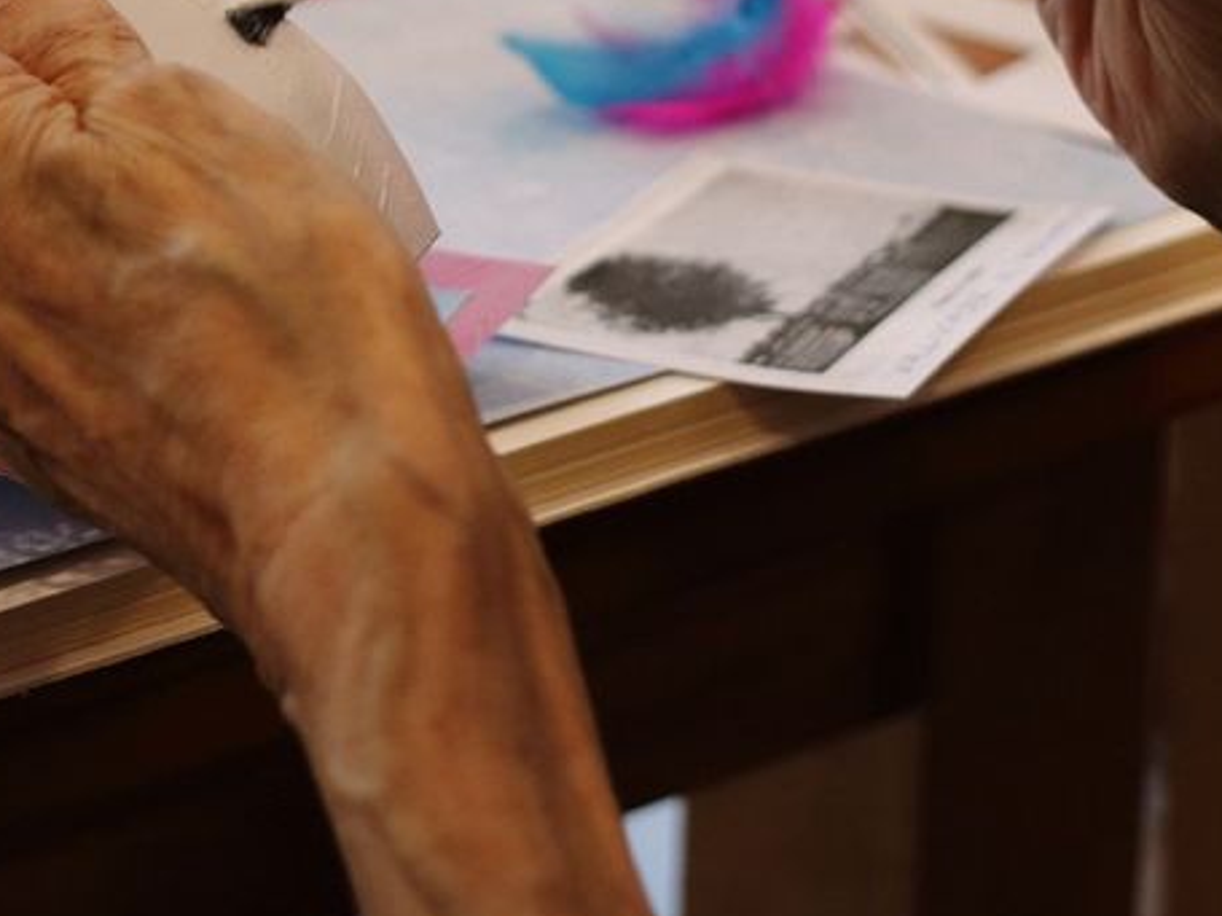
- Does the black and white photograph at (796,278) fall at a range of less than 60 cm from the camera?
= Nope
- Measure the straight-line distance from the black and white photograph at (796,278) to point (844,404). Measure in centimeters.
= 2.9
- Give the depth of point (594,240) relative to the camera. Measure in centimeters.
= 83.7
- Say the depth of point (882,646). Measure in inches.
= 34.0
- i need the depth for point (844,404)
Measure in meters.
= 0.805
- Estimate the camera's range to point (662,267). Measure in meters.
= 0.829
